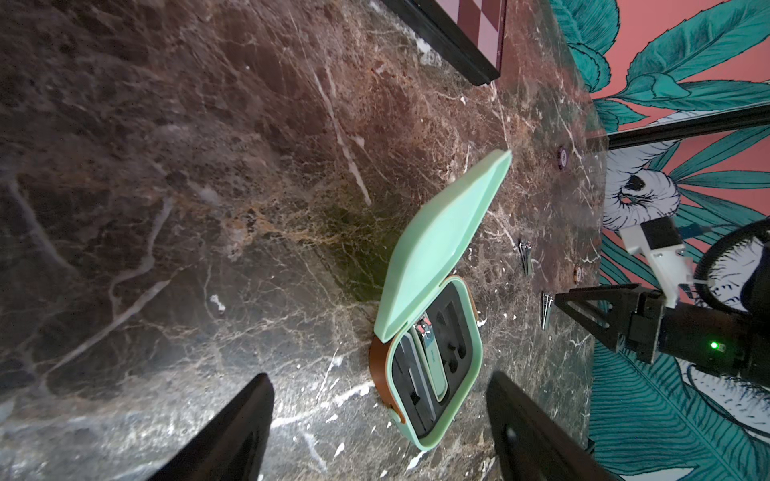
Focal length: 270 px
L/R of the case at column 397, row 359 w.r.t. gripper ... right
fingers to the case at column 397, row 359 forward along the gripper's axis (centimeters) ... 7
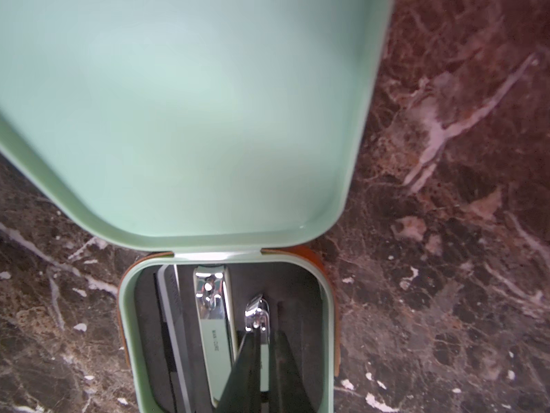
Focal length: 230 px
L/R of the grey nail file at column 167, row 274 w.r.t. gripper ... left
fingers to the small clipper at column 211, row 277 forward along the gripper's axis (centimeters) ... 3
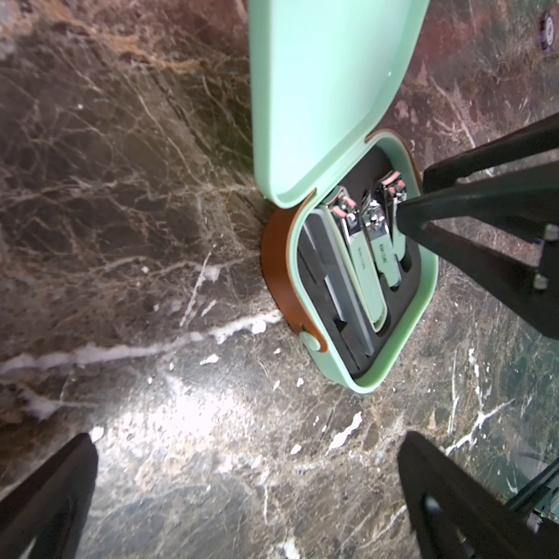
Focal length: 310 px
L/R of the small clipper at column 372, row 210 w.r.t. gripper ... right
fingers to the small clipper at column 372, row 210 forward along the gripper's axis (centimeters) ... 10
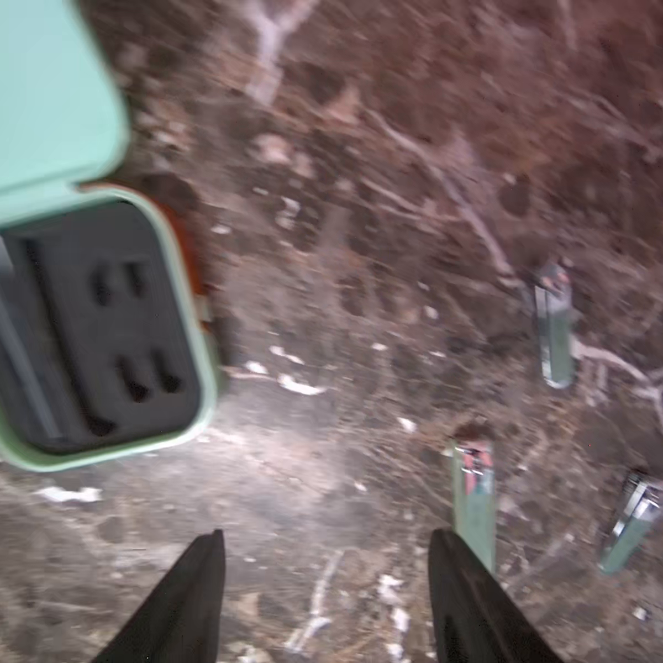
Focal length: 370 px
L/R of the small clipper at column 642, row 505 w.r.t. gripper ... right
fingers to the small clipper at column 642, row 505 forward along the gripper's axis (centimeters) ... 8
